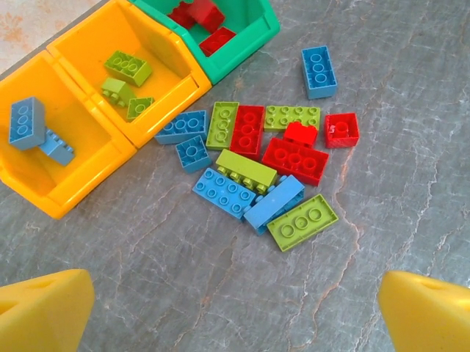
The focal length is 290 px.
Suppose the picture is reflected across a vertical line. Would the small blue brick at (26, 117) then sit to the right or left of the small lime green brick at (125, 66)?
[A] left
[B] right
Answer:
B
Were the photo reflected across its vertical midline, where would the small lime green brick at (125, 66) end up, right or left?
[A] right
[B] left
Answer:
A
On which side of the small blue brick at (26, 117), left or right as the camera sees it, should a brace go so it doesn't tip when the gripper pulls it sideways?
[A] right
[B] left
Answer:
A
